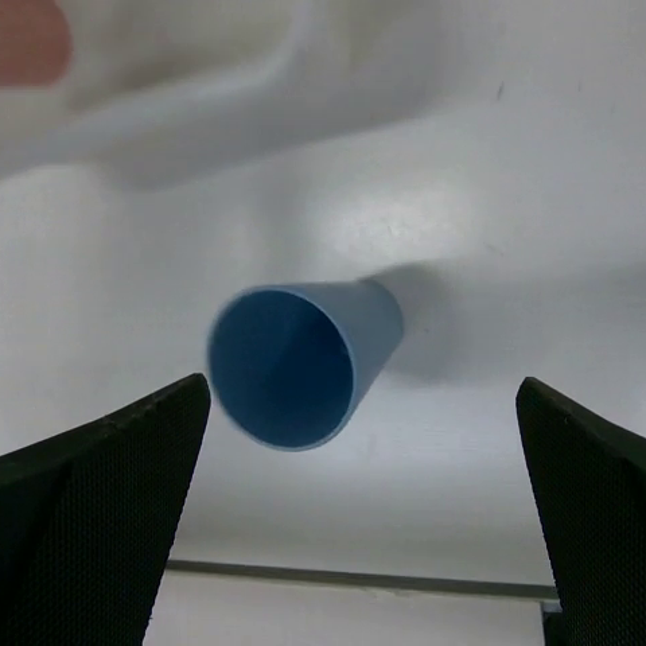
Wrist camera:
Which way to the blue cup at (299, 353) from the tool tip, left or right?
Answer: left
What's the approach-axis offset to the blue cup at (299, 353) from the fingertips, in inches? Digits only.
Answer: 4.9
